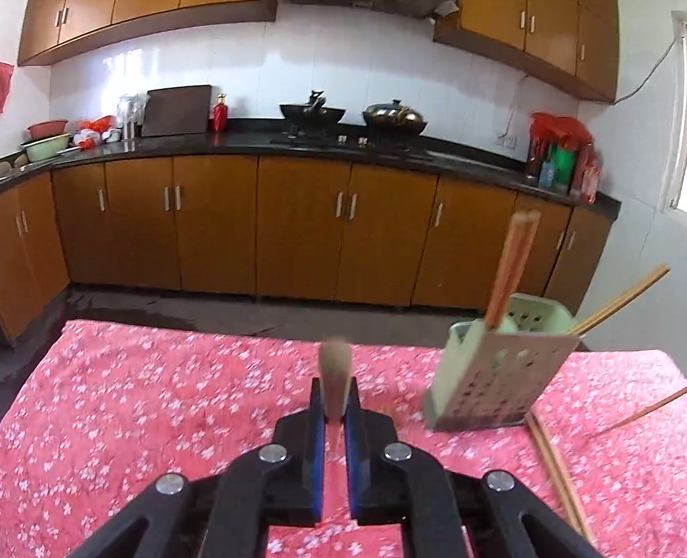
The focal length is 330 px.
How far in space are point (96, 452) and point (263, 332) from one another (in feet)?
4.041

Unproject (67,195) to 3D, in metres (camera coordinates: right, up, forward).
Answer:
(-1.409, 0.472, 1.238)

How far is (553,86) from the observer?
1651 mm

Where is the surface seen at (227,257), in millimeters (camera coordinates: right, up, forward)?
(-541, 108, 1490)

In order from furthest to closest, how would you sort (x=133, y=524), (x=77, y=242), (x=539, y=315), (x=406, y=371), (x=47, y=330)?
(x=77, y=242)
(x=47, y=330)
(x=406, y=371)
(x=539, y=315)
(x=133, y=524)

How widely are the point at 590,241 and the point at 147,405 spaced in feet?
6.903

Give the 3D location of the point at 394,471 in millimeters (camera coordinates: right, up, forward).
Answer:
(12, -45, 68)

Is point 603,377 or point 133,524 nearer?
point 133,524

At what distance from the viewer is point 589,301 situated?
5.534 feet

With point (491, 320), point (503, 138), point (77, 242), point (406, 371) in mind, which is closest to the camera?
point (491, 320)

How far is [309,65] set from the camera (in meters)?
1.599

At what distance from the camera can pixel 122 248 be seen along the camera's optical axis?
1410 mm

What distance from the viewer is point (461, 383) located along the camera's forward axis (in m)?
0.294

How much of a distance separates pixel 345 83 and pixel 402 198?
2.736 ft

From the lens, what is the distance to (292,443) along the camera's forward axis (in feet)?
0.257

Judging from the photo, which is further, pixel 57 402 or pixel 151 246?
pixel 151 246

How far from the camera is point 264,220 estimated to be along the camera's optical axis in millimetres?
1421

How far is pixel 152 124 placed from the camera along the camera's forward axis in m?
1.584

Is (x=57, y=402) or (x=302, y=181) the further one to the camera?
(x=302, y=181)

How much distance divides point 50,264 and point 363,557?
1.931 meters

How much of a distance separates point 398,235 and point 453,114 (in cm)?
94.7

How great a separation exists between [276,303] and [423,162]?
3.230 feet

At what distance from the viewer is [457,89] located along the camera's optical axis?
169.4 cm
